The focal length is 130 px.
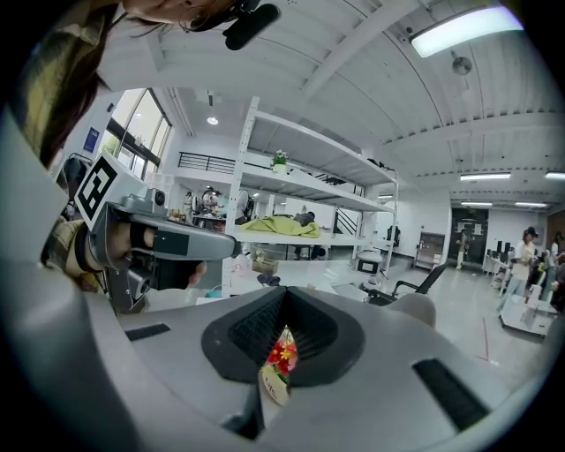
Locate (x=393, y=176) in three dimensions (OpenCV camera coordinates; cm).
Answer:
(150.7, -62.8, 146.9)

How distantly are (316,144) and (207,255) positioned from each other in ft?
4.127

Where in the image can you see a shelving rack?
(300, 176)

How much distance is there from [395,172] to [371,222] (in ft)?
2.738

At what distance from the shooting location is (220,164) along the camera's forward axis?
19.895 ft

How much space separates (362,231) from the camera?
2.010 metres

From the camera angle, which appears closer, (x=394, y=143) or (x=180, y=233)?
(x=180, y=233)

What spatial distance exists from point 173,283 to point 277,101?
6.855 ft

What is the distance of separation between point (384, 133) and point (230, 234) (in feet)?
9.569

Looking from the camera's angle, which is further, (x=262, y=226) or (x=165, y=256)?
(x=262, y=226)

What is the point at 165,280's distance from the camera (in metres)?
0.119

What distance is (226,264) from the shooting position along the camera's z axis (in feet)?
2.499

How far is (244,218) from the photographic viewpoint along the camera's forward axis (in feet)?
8.688

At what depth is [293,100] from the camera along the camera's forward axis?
1394mm

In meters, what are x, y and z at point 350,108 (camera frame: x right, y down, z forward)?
(0.994, -1.686, 1.482)

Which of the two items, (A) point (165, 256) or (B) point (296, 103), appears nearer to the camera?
(A) point (165, 256)

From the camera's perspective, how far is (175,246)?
0.094 m

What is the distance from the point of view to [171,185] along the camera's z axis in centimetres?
371.4
